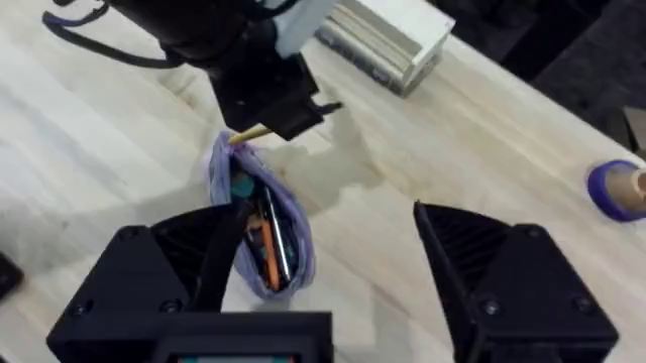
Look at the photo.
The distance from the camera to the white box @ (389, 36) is 548 millimetres.
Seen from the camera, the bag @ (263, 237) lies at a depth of 454 millimetres.
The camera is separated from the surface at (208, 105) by 548 millimetres.
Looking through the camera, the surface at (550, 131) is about 613 millimetres away.
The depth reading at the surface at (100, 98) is 530 millimetres.
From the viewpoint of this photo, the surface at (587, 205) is 572 millimetres away.
